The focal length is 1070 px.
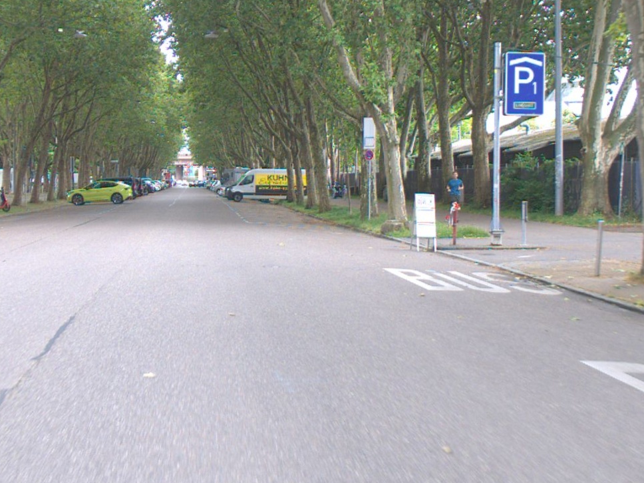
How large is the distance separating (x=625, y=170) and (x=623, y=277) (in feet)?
72.6

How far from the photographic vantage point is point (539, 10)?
185ft

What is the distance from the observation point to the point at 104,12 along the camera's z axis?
50.0 metres

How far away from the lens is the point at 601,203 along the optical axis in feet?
131

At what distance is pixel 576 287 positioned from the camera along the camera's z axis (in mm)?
17516

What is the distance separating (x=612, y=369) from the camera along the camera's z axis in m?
9.67

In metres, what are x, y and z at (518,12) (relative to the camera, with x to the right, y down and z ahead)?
(8.96, -9.95, 49.60)

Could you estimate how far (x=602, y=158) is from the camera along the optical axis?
129 feet

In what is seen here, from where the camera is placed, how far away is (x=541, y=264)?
72.2ft

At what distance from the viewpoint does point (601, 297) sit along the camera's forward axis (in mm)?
16305

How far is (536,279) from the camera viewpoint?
19.3 meters

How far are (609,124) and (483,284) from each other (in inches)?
912

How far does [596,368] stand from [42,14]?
44.2 meters

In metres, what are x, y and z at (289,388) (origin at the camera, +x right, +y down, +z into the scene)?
(-0.25, 1.04, 8.13)

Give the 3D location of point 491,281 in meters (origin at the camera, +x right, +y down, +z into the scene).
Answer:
(2.84, 0.63, 18.50)

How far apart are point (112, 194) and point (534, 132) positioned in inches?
1170
